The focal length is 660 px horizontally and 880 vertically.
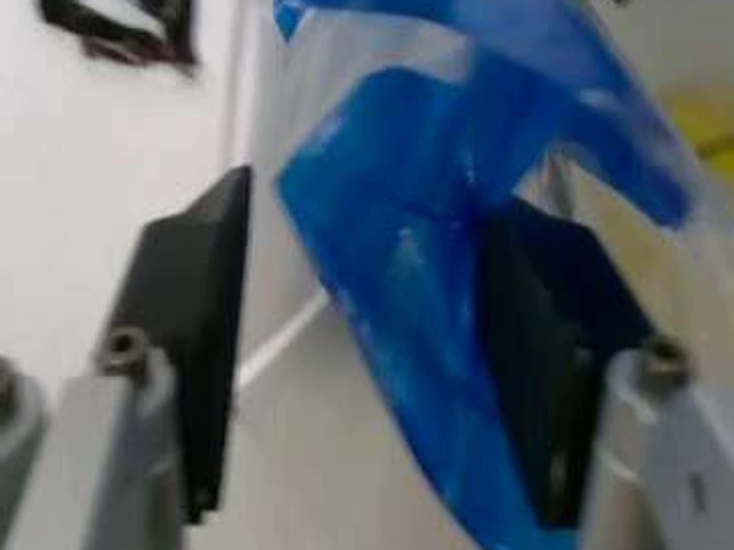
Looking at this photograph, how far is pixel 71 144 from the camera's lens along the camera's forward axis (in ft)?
0.710

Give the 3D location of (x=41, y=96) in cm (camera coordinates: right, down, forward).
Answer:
(-11.0, -4.5, 20.9)

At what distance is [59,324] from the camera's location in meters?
0.238

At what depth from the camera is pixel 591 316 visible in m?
0.105

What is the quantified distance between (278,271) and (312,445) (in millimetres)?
62

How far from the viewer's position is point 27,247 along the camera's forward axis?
0.225 metres

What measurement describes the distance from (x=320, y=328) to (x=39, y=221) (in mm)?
109

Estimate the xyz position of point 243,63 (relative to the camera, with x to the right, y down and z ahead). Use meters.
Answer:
(-0.042, -0.054, 0.217)

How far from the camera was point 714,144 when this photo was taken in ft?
0.849

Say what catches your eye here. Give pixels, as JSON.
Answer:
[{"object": "bag", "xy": [447, 195]}]

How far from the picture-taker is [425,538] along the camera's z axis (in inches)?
12.08

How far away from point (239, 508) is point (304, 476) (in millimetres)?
30

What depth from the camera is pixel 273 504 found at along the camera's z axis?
28.5 cm

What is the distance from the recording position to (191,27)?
0.210 m

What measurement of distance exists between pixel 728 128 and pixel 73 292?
25.0cm
